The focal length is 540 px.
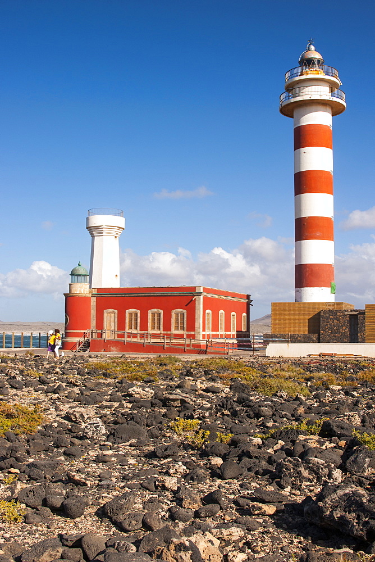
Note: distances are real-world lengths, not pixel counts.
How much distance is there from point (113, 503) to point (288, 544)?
2.06 meters

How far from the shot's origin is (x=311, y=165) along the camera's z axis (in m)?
29.0

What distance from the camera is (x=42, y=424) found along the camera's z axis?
10.4 m

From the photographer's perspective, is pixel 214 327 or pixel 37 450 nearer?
pixel 37 450

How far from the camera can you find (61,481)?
24.4ft

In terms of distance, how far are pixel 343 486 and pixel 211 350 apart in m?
22.4

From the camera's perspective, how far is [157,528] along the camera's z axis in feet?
19.3

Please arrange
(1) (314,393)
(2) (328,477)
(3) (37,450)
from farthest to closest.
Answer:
1. (1) (314,393)
2. (3) (37,450)
3. (2) (328,477)

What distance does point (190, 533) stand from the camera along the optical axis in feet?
18.8

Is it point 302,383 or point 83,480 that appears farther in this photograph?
point 302,383

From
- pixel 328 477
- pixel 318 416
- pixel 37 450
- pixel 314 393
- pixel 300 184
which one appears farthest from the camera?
pixel 300 184

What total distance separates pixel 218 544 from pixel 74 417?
5.48m

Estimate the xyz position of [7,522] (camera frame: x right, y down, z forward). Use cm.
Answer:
(-204, 273, 615)

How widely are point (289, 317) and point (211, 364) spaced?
32.3 feet

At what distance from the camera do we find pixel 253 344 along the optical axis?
89.8ft

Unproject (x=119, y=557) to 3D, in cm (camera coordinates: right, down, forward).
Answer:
(-64, 258, 507)

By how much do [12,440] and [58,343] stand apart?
45.1 feet

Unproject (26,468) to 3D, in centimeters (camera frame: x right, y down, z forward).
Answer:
(-229, 267, 773)

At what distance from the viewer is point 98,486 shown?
7.24 meters

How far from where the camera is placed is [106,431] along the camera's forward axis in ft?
32.4

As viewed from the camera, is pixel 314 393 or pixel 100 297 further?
pixel 100 297

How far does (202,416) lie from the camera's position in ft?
36.0

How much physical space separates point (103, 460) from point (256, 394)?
6048 millimetres
